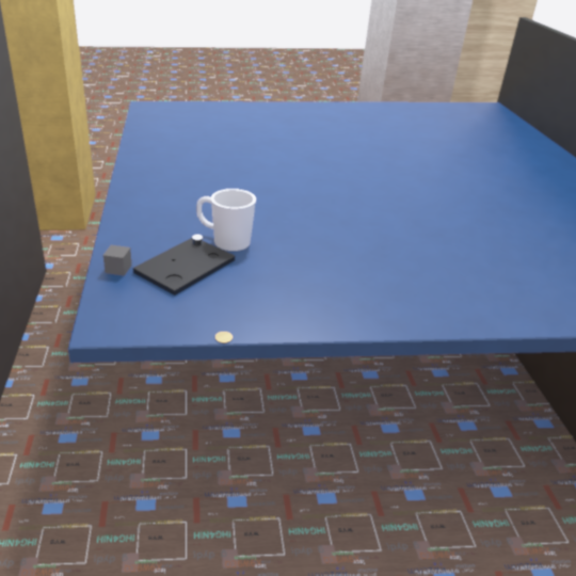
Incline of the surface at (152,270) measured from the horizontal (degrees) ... 1
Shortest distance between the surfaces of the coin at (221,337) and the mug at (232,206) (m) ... 0.243
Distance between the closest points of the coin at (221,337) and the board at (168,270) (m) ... 0.122
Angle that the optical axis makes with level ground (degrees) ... 34
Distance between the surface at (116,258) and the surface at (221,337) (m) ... 0.248
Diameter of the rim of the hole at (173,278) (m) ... 0.028
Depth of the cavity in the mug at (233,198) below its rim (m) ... 0.085
